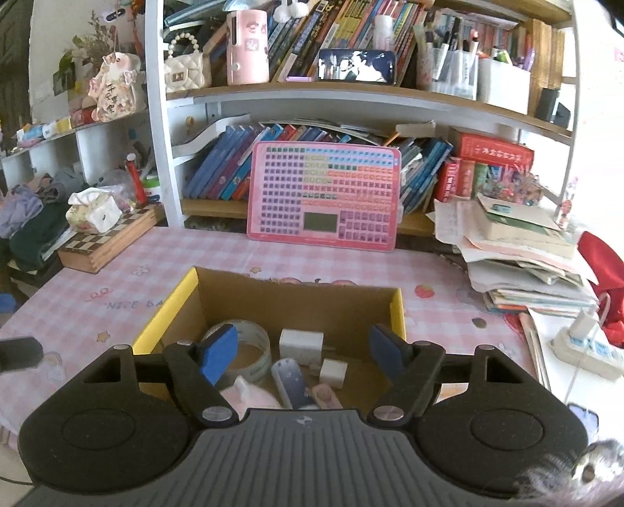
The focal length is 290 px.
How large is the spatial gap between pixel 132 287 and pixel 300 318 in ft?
1.15

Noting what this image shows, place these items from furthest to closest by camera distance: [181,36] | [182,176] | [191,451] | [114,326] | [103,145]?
[103,145]
[182,176]
[181,36]
[114,326]
[191,451]

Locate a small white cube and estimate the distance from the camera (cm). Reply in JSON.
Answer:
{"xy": [334, 373], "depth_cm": 30.9}

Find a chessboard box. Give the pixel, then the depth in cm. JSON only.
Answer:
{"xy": [105, 242], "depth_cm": 53.5}

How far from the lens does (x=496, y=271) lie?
405 millimetres

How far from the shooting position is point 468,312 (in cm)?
42.3

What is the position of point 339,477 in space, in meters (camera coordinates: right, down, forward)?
(0.006, 0.035, 0.037)

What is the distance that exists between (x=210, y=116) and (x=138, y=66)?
30.1 centimetres

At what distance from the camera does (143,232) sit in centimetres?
66.4

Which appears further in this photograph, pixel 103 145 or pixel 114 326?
pixel 103 145

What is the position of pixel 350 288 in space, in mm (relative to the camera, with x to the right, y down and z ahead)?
(50, 30, 303)

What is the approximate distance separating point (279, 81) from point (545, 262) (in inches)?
24.64

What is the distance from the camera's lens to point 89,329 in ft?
1.25

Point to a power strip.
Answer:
[585, 347]

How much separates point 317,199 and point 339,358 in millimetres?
346

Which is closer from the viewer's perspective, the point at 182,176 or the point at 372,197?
the point at 372,197

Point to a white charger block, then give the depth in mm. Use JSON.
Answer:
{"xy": [301, 343], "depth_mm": 327}

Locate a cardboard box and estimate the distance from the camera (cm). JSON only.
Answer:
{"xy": [296, 304], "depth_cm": 32.6}

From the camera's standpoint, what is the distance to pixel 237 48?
441 millimetres

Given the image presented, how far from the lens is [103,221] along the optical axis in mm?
564

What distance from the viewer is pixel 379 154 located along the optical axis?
55.8cm

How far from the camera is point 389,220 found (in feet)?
1.88

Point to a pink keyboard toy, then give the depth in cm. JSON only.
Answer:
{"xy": [324, 199], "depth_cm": 59.0}
